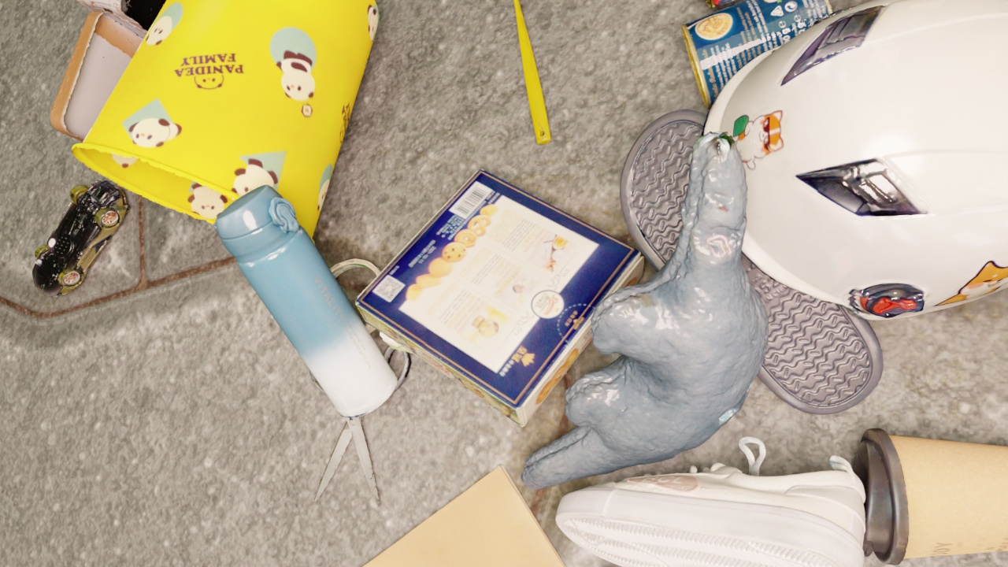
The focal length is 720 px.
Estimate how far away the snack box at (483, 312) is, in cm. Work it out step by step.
Opposite edges: (561, 210), (437, 369)
Actual size parallel to the image plane: about 17.6 cm
Size in the image = sqrt((561 - 437)^2 + (369 - 210)^2) = 202 px
Depth = focal length * actual size / size in the image = 720 * 17.6 / 202 = 62.7 cm
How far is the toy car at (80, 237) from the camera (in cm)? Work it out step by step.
Opposite edges: (111, 181), (45, 293)
Actual size parallel to the image plane: about 15.7 cm
Size in the image = sqrt((111 - 45)^2 + (293 - 181)^2) = 130 px
Depth = focal length * actual size / size in the image = 720 * 15.7 / 130 = 87.0 cm
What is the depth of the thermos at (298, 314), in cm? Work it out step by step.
Opposite edges: (240, 197), (376, 409)
Actual size parallel to the image plane: about 22.0 cm
Size in the image = sqrt((376 - 240)^2 + (409 - 197)^2) = 252 px
Depth = focal length * actual size / size in the image = 720 * 22.0 / 252 = 62.9 cm
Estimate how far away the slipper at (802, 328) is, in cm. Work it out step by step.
Opposite edges: (638, 137), (851, 407)
Actual size parallel to the image plane: about 28.1 cm
Size in the image = sqrt((851 - 638)^2 + (407 - 137)^2) = 344 px
Depth = focal length * actual size / size in the image = 720 * 28.1 / 344 = 58.8 cm
